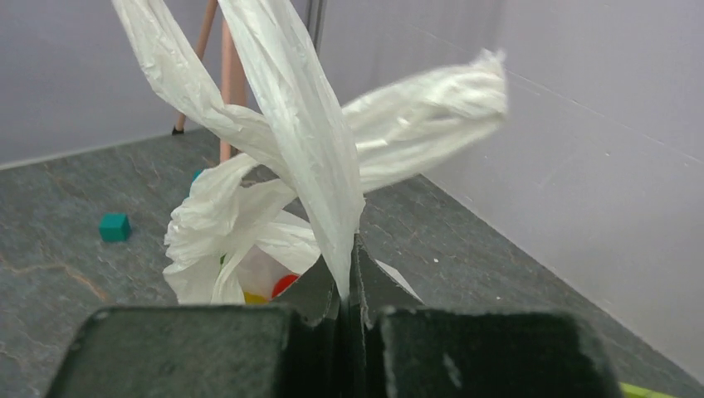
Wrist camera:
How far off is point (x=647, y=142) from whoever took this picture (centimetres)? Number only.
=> 42.6
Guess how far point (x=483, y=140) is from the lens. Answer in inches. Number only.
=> 22.9
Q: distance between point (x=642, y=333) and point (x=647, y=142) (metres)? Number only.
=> 0.266
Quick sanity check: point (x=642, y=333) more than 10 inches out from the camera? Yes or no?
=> Yes.
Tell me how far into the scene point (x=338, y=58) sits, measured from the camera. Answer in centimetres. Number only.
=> 77.5
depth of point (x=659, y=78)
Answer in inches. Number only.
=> 15.8
